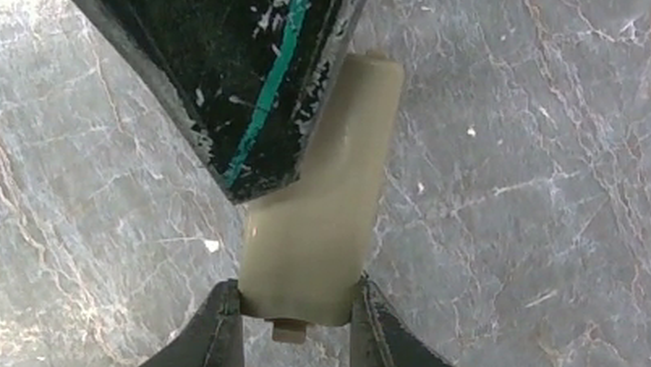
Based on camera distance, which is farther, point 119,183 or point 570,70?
point 570,70

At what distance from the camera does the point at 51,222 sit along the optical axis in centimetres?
22.2

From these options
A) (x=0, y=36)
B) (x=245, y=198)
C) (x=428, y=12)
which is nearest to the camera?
(x=245, y=198)

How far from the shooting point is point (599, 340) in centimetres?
25.8

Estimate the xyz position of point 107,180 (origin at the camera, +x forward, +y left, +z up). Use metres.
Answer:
(0.225, 0.071, 0.001)

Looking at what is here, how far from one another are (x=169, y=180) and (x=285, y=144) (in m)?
0.124

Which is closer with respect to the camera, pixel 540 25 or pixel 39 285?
pixel 39 285

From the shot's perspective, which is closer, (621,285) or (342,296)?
(342,296)

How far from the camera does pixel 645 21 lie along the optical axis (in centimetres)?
25.4

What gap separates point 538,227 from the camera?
251 millimetres

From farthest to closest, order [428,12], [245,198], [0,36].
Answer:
[428,12] → [0,36] → [245,198]

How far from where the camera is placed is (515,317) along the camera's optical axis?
251mm

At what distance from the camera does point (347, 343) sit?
0.241 metres

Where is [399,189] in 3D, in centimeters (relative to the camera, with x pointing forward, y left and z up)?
(24.2, -2.5, -0.2)

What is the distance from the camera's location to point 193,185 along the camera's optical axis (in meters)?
0.229

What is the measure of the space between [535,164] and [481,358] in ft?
0.236

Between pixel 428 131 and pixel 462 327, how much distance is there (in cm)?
7.0

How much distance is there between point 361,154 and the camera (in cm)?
12.9

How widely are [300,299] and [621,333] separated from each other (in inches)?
6.65

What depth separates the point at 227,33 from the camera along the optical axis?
0.100 meters

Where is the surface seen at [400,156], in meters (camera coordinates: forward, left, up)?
(0.241, -0.026, 0.009)

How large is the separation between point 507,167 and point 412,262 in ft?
0.156

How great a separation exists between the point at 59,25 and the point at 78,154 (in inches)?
1.61
